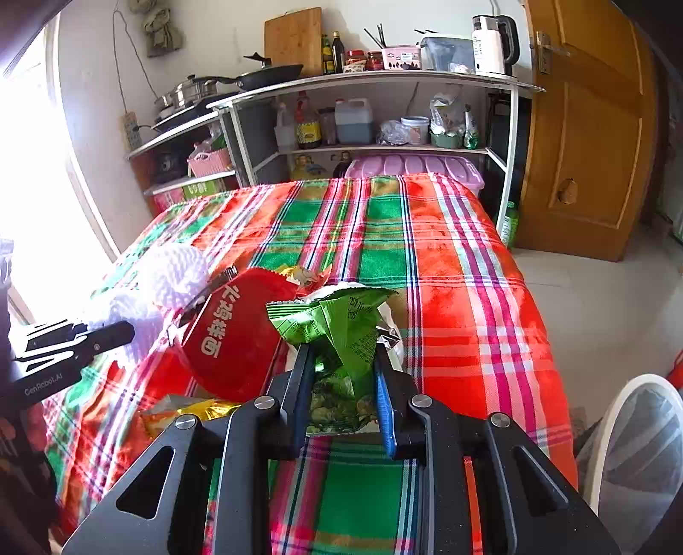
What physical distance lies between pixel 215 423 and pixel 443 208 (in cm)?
32.7

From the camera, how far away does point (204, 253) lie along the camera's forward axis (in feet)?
0.99

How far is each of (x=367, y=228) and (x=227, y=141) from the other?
884 mm

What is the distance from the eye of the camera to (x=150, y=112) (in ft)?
3.09

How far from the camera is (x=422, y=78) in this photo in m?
0.65

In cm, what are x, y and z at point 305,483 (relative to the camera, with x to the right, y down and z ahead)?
(-2.0, 11.1, 11.7)

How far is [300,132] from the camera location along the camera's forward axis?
1057mm

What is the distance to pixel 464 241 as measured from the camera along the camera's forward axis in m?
0.25

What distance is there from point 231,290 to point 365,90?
1240 millimetres

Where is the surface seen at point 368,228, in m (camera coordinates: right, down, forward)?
(0.033, -0.066, 0.294)

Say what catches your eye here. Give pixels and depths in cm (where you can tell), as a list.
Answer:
- green wrapper (337,324): 10.4 cm
- red bag (239,337): 15.7 cm
- white-rimmed bin (606,427)

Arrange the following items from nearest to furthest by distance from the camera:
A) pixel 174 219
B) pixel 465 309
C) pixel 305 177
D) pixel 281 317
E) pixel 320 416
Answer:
pixel 320 416
pixel 281 317
pixel 465 309
pixel 174 219
pixel 305 177

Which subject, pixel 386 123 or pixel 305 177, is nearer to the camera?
pixel 386 123

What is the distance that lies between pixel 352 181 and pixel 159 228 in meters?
0.37

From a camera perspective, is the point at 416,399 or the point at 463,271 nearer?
the point at 416,399

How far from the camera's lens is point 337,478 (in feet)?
0.39

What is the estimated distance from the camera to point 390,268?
23.7 centimetres

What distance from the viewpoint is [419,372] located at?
159 millimetres
